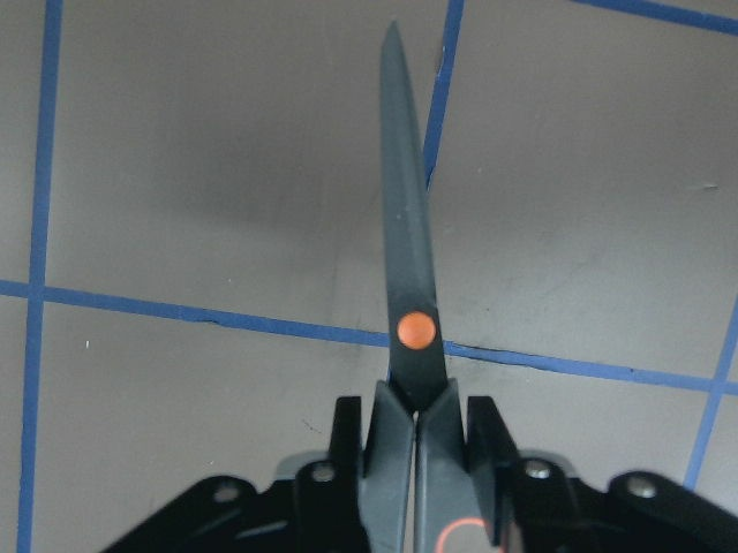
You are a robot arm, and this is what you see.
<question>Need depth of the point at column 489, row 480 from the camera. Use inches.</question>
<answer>5.0</answer>
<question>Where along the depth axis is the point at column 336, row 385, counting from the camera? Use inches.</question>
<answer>14.3</answer>
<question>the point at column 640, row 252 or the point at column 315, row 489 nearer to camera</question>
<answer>point at column 315, row 489</answer>
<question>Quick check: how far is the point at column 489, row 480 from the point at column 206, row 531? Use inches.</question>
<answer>2.5</answer>
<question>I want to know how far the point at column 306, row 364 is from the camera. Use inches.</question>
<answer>14.2</answer>
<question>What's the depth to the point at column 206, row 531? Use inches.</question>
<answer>3.8</answer>
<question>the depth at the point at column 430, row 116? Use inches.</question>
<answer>13.5</answer>
